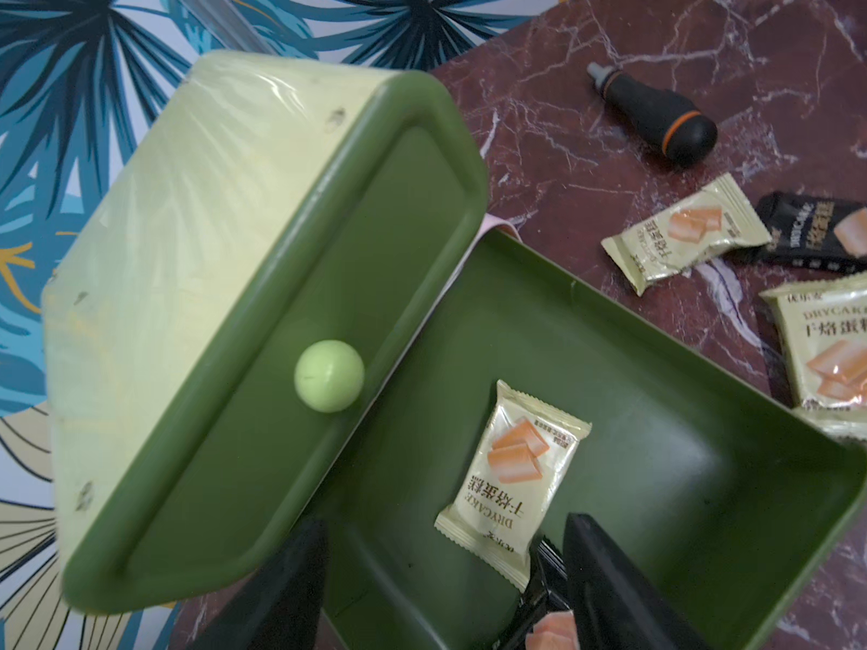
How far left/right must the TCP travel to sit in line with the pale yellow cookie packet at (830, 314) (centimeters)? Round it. Right: 22 centimeters
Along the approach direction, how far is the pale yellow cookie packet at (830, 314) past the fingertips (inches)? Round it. 5 inches
